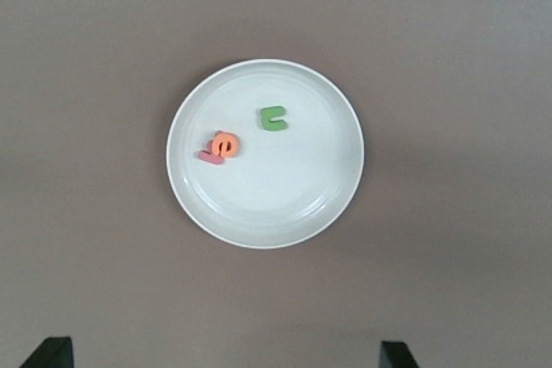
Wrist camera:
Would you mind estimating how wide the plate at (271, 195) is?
0.197m
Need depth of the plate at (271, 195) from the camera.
0.556m
